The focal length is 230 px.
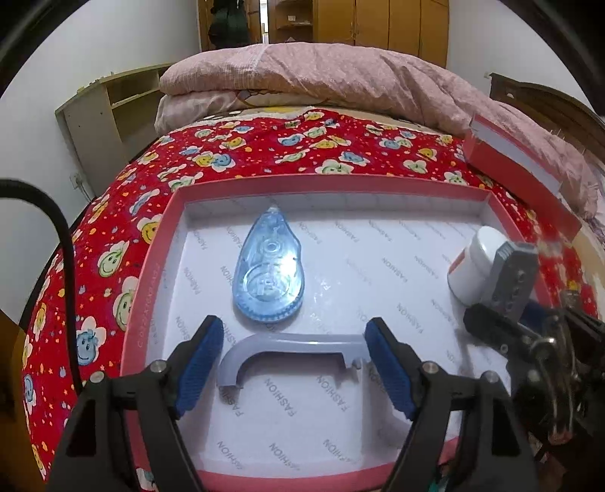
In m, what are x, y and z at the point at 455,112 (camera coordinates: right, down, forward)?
(0.455, -0.409, 0.430)

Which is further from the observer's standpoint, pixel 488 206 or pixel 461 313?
pixel 488 206

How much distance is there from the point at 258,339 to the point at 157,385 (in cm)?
5.4

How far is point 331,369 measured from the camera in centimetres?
11.1

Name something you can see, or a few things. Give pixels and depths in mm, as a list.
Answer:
- grey bracket [291, 350]: 103 mm
- tray [151, 280]: 115 mm

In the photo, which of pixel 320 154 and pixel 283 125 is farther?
pixel 283 125

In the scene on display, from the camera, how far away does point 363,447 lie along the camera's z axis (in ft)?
0.280

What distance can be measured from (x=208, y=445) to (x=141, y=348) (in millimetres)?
62

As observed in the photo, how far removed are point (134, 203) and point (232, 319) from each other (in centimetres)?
18.1

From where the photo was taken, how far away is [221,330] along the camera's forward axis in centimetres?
11.4

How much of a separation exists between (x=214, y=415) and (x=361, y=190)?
0.577 feet

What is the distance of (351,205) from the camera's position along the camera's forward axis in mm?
172

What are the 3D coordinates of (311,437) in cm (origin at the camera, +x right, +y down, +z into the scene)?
(0.9, 8.9, 9.0)

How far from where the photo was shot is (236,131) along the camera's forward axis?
337mm

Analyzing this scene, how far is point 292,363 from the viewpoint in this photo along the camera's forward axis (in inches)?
4.43

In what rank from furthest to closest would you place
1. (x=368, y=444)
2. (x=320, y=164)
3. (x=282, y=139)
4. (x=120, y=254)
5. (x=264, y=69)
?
(x=264, y=69), (x=282, y=139), (x=320, y=164), (x=120, y=254), (x=368, y=444)

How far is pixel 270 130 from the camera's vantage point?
0.318 m

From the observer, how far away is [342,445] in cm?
8.7
